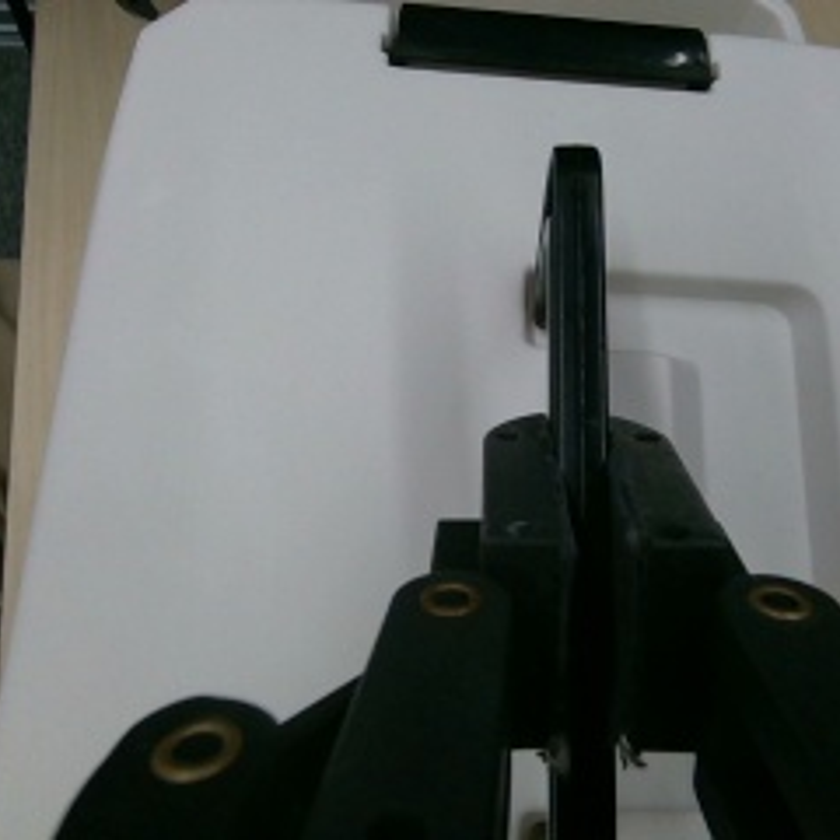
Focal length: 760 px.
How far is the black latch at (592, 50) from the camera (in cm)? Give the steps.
Physical size ≈ 6.5 cm
Edge pixels: (391, 33), (711, 61)
Size in pixels = √((711 − 391)² + (61 − 33)²) = 321 px
Depth = focal length × physical size ÷ size in pixels = 760 × 6.5 ÷ 321 = 15.4 cm
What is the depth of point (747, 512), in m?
0.130
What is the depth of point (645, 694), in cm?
7.6
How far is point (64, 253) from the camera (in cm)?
36.2
